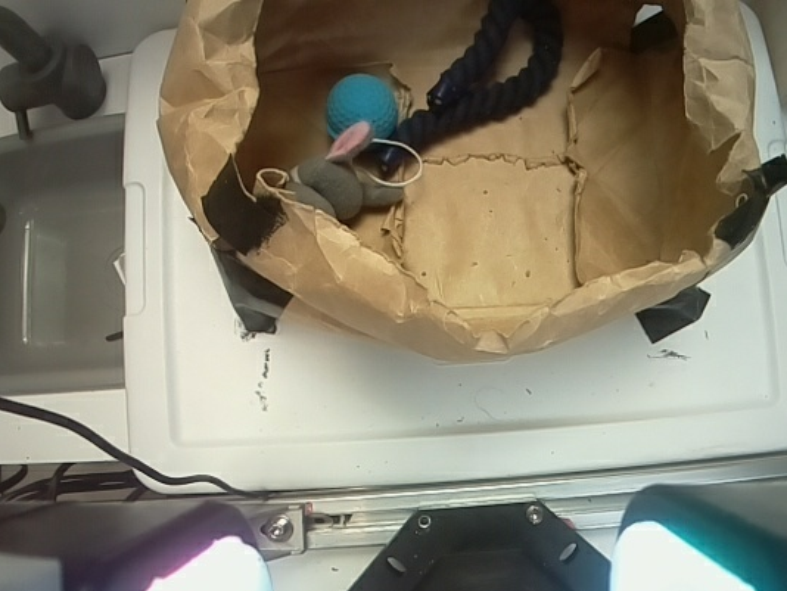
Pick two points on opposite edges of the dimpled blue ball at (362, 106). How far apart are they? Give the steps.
True size ≈ 3.6 cm
Opposite edges: (327, 106), (395, 106)
Apparent size = 395 − 327 = 68 px
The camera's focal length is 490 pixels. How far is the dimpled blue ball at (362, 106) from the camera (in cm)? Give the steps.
Depth = focal length × true size / apparent size = 490 × 3.6 / 68 = 25.9 cm
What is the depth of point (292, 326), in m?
0.28
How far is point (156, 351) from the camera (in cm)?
28.4
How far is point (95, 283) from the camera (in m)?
0.34
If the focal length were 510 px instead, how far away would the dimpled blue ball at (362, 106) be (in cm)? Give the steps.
Depth = focal length × true size / apparent size = 510 × 3.6 / 68 = 27.0 cm
